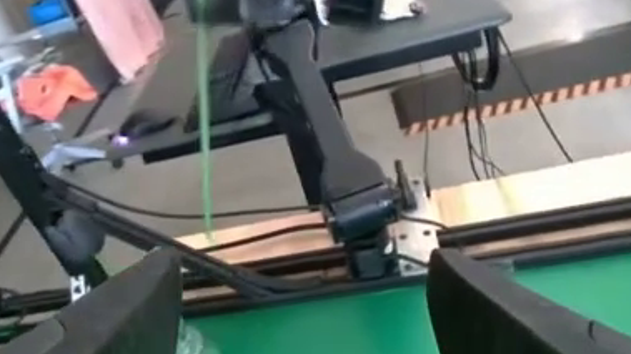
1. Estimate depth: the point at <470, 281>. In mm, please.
Roughly 92 mm.
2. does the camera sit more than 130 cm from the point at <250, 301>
no
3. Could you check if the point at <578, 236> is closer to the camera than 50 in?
yes
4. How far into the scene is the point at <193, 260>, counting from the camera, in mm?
663 mm from the camera.
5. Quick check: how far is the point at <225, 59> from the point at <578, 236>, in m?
Approximately 0.889 m.
